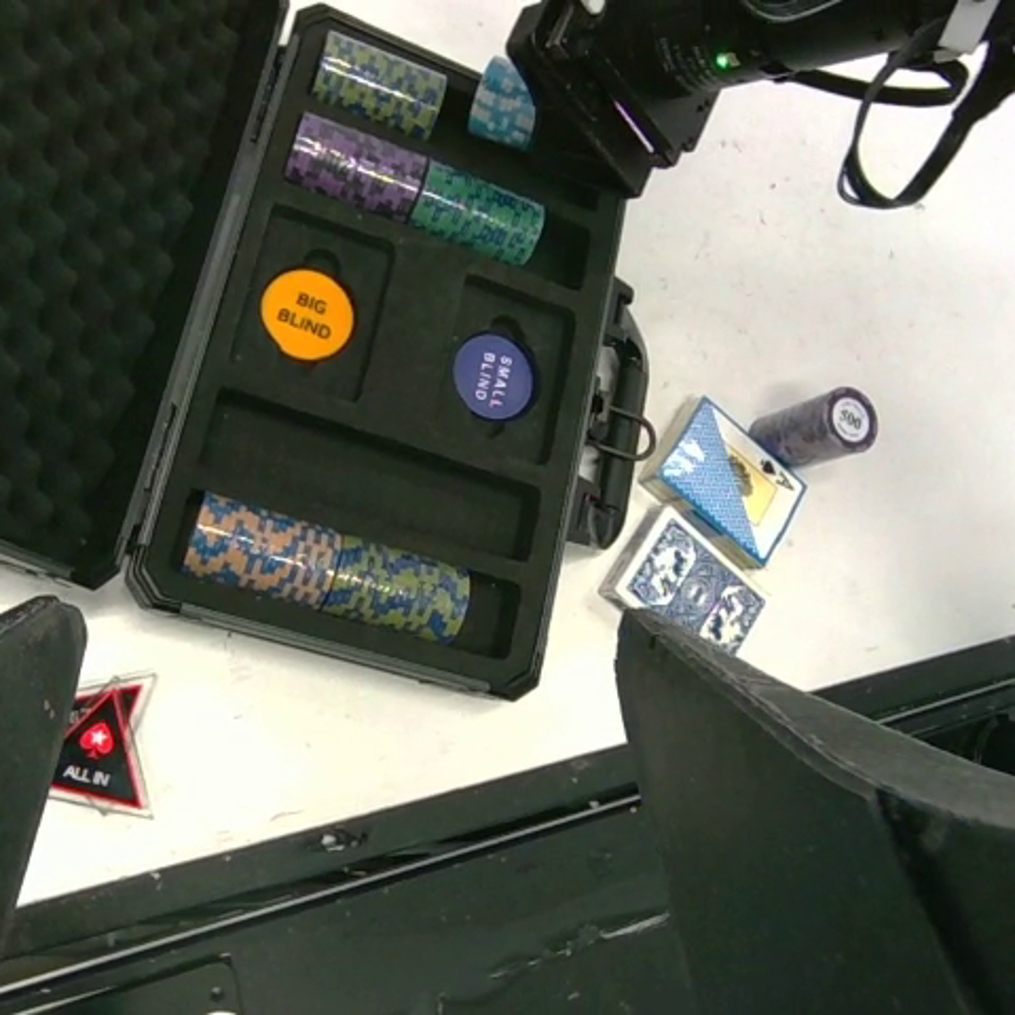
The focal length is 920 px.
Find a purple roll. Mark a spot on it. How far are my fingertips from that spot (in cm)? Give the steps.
Where the fingertips would meet: pixel (344, 622), depth ≈ 14.9 cm
Purple roll: pixel (345, 163), depth ≈ 45.8 cm
Ahead = object depth − fingertip depth = 45.8 − 14.9 = 30.9 cm
Right of the fingertips ≈ -1.0 cm
Down from the fingertips ≈ -19.5 cm
Distance = √(ahead² + right² + down²) = √(30.9² + (-1.0)² + (-19.5)²) = 36.6 cm
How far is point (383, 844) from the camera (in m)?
0.481
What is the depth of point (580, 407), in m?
0.495
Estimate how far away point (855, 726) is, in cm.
9.3
